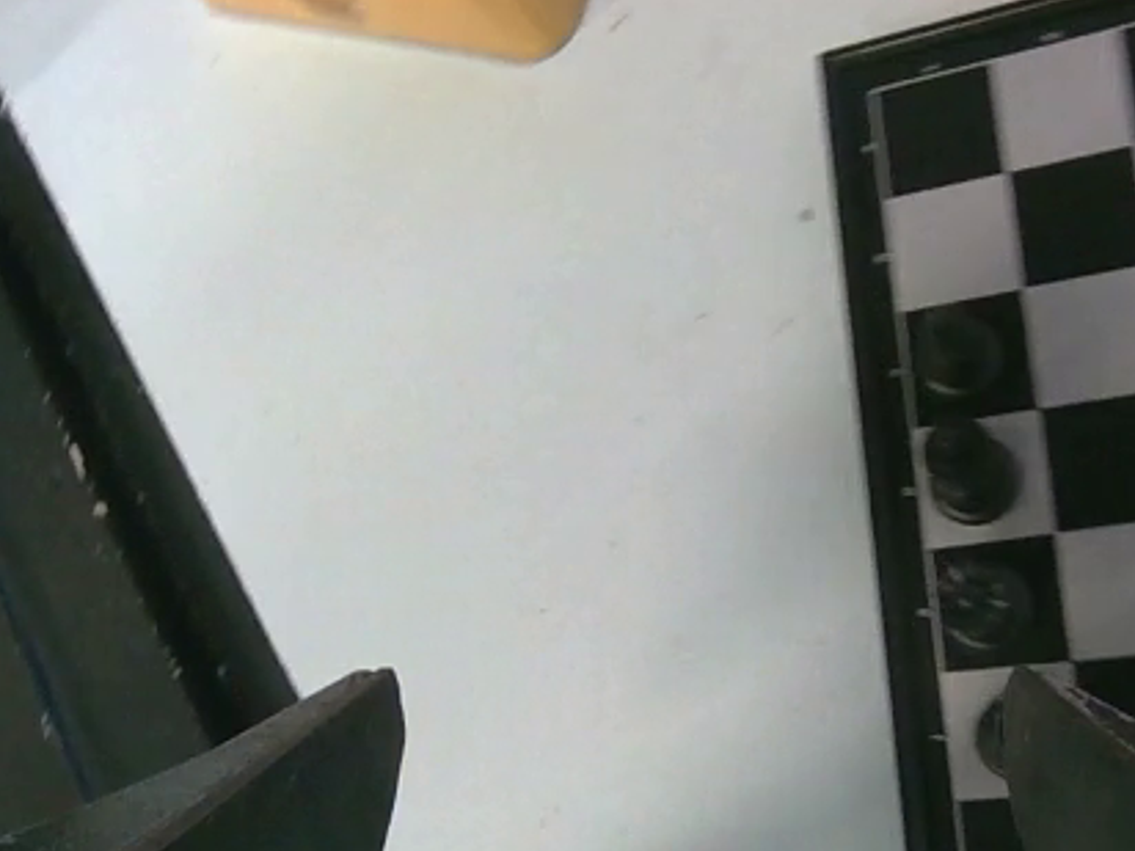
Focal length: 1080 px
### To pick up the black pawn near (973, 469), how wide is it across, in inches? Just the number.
0.9

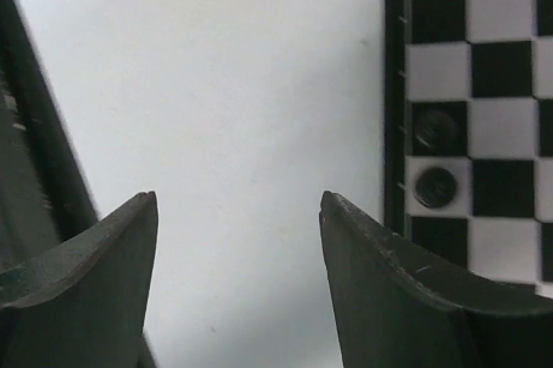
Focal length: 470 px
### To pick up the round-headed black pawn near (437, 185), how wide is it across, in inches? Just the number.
0.9

